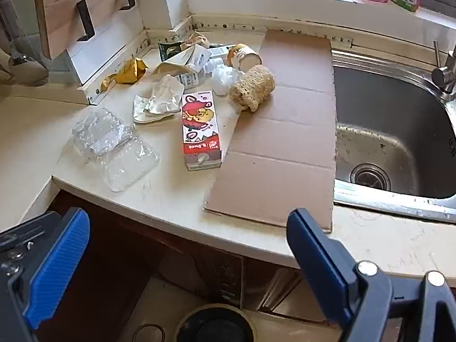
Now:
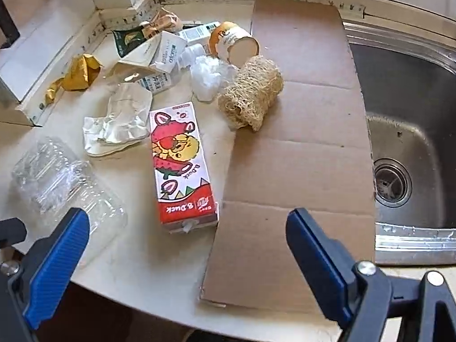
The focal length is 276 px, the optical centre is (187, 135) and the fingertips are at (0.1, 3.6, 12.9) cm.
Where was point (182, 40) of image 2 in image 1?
[208, 52]
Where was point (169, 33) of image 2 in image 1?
[200, 46]
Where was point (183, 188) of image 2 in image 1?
[200, 136]
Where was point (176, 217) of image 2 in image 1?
[195, 151]
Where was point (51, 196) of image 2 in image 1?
[104, 144]
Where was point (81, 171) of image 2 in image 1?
[129, 129]
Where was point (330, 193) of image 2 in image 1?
[300, 152]
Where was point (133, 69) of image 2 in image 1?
[172, 69]
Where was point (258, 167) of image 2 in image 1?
[252, 133]
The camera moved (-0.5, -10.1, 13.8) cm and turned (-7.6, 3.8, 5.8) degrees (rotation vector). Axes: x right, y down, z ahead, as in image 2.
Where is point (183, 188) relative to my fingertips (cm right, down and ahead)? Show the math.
In image 1: (200, 136)
Lens distortion: small
Without the rotation = (200, 136) rotated by (7.6, -3.8, -5.8) degrees = (180, 99)
Shift in y = 99 - 188 = -89 px
Pixels from centre = 99 - 135 = -36 px
Depth = (focal length * move down - pixels from centre * move ahead) / shift = (276 * (-10.1) - (-36) * 13.8) / (-89) = (-2787.6 - (-496.8)) / (-89) = -2290.8 / (-89) = 25.7 cm
Right of the camera = (x - centre x) * depth / focal length = (183 - 187) * 25.7 / 276 = -0.4 cm
Down from the camera = (y - centre y) * depth / focal length = (188 - 135) * 25.7 / 276 = 4.9 cm
From the fingertips = (right, down, depth) - fingertips = (-0.4, 4.9, 25.7) - (0.1, 3.6, 12.9) = (-0.5, 1.3, 12.8) cm
Between the fingers? no
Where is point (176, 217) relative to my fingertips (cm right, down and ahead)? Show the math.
In image 1: (195, 151)
Lens distortion: small
Without the rotation = (195, 151) rotated by (7.6, -3.8, -5.8) degrees = (176, 114)
Shift in y = 114 - 217 = -103 px
Pixels from centre = 114 - 135 = -21 px
Depth = (focal length * move down - pixels from centre * move ahead) / shift = (276 * (-10.1) - (-21) * 13.8) / (-103) = (-2787.6 - (-289.8)) / (-103) = -2497.8 / (-103) = 24.3 cm
Right of the camera ~ -1.0 cm
Down from the camera ~ 7.5 cm
From the fingertips = (right, down, depth) - fingertips = (-1.0, 7.5, 24.3) - (0.1, 3.6, 12.9) = (-1.1, 3.9, 11.4) cm
Between the fingers? no
